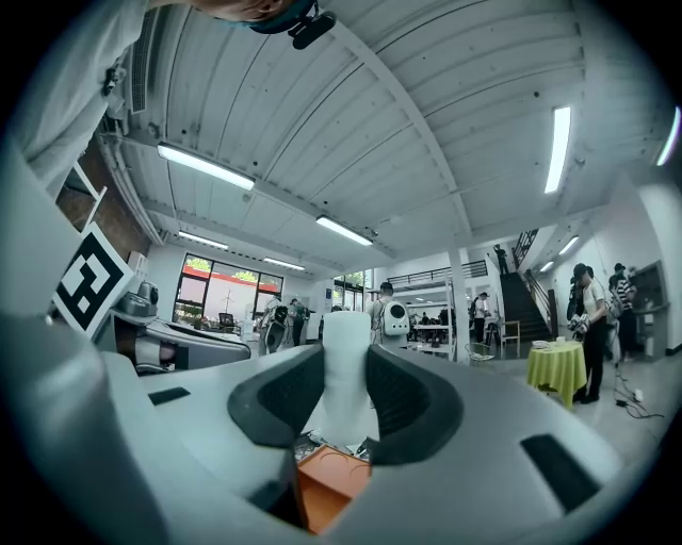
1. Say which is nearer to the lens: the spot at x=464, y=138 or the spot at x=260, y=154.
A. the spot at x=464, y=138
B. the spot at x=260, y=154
A.
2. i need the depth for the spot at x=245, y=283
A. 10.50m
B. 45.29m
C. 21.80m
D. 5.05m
D.
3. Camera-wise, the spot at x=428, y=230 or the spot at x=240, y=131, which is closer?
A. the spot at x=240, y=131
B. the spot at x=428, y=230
A.
